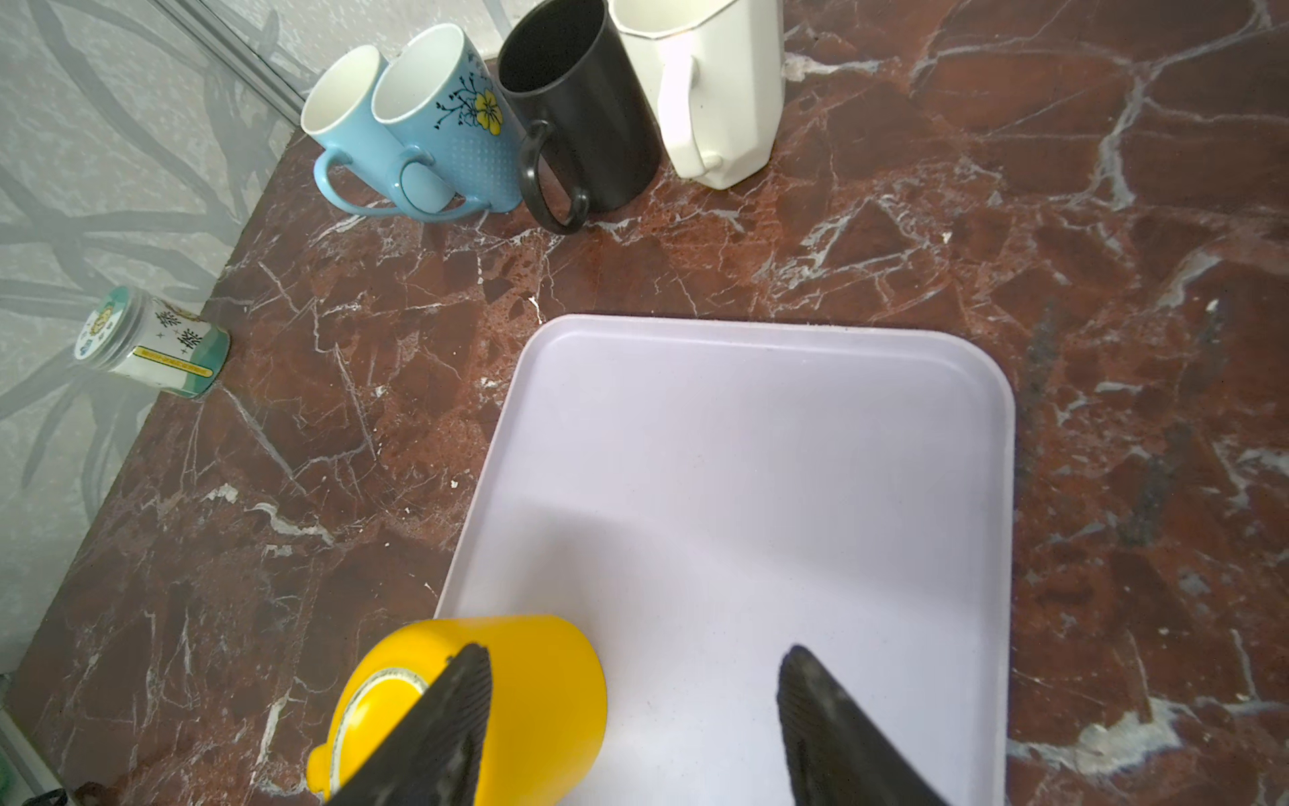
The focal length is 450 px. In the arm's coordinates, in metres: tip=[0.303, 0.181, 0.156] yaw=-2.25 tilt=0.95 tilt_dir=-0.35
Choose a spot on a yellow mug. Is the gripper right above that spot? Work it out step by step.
Yellow mug: pixel (544, 684)
Going straight down, the gripper lands at: (744, 638)
Error right in the image ≈ -0.076 m
Error up in the image ≈ -0.015 m
Image right, in the arm's axes = (cos(yaw), sin(yaw)) = (cos(-2.25), sin(-2.25)) = (-0.628, -0.778)
Image up, in the arm's axes = (-sin(yaw), cos(yaw)) = (0.778, -0.628)
Move = error right × image right + error up × image up = -0.076 × (-0.628, -0.778) + (-0.015) × (0.778, -0.628) = (0.036, 0.069) m
New position = tip + move = (0.303, 0.181) + (0.036, 0.069) = (0.339, 0.250) m
Length of the move = √(0.036² + 0.069²) = 0.078 m
Lined up (within 0.02 m)? 0.078 ≥ 0.02, so no
